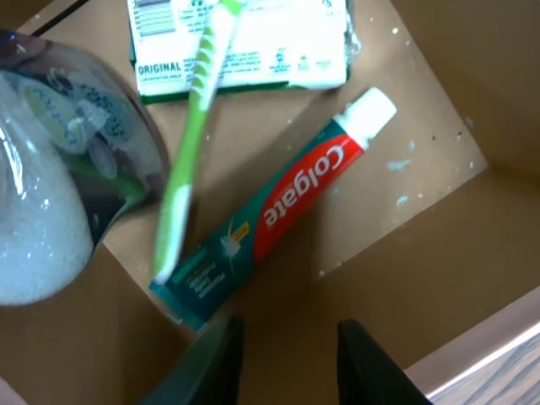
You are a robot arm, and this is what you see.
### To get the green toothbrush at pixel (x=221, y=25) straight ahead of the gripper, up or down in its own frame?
You'd move up.

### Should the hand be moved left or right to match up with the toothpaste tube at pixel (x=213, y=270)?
Hmm, left.

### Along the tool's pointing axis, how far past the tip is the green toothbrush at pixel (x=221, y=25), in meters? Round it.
0.10 m in the pointing direction.

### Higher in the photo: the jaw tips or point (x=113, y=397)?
The jaw tips are higher in the photo.

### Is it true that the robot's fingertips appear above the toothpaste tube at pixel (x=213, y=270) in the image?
No.

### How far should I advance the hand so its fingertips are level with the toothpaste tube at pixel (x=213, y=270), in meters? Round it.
0.08 m forward.

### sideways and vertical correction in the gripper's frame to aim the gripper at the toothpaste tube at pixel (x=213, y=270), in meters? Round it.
It's 0.03 m left and 0.05 m down in the gripper's frame.

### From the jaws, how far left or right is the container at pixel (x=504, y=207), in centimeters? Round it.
Estimate: 9 cm right.

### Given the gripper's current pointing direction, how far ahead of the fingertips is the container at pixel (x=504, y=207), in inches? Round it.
Looks like 3 in.

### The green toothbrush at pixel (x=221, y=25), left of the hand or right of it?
I'd say left.

